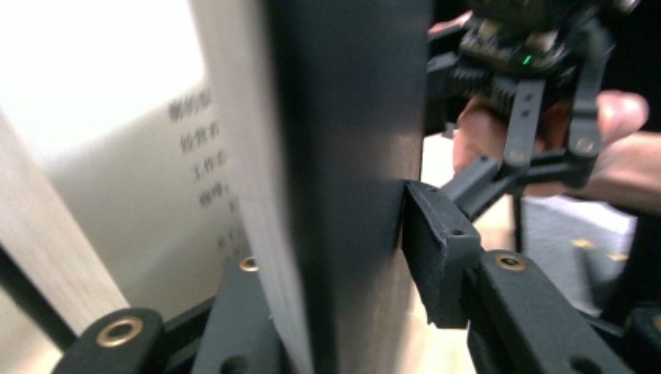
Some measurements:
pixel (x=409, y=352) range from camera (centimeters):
22
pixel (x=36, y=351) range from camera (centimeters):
18
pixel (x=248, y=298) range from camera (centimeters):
6
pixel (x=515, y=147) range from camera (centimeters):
13
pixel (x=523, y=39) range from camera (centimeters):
16
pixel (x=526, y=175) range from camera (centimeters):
13
